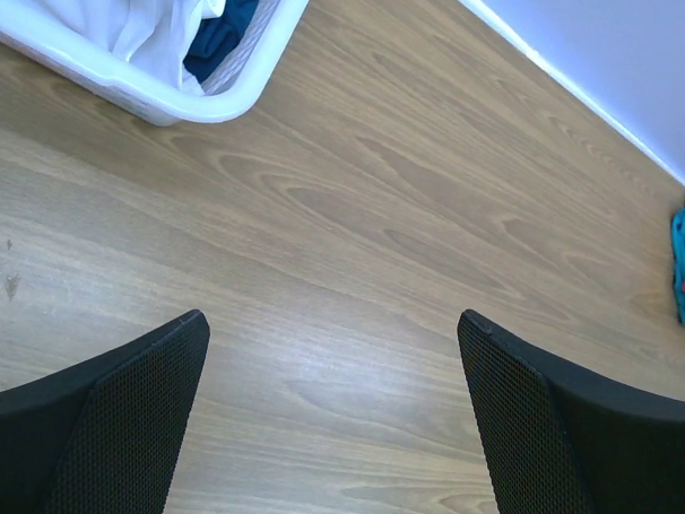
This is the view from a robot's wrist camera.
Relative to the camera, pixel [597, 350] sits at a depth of 20.2 inches.
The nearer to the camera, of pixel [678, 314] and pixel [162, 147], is pixel [162, 147].
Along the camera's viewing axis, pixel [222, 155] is 13.2 inches out.
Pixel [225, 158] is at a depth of 13.2 inches.
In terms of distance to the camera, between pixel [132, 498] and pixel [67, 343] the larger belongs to pixel [67, 343].
